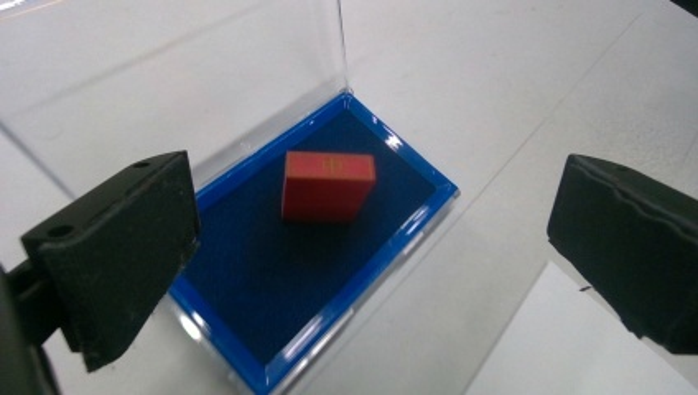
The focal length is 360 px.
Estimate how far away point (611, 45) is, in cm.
30.9
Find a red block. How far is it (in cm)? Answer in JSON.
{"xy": [328, 186], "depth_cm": 13.1}
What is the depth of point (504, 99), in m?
0.248
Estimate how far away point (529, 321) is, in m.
0.177
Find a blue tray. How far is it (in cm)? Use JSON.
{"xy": [247, 362], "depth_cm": 13.2}
